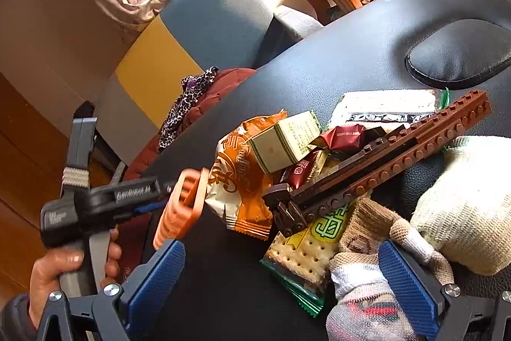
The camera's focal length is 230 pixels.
Given that the cracker packet at (305, 258) won't move, must the brown brick bar go left or right to reach it?
left
Which side is the oval cushion at (464, 49) on compared to the cracker packet at (305, 258) in the image, right or left?
right
Taking the grey sock as the fixed target, in which direction, right or left, must the orange snack packet at (240, 194) travel within the frame?
right
To get to the brown brick bar, which way along the depth axis does the orange snack packet at (240, 194) move, closer to the camera or farther from it?
closer
is the small cream box at (286, 142) closer to the camera than the grey sock or farther? one word please
farther
For reaching the grey sock, does the brown brick bar go up or down in the picture?
down
Horizontally in the photo, is the path from the small cream box at (286, 142) to the brown brick bar to the right or to the left?
right
Which direction on screen, down or up, brings the orange snack packet at (240, 194) to the grey sock?
down
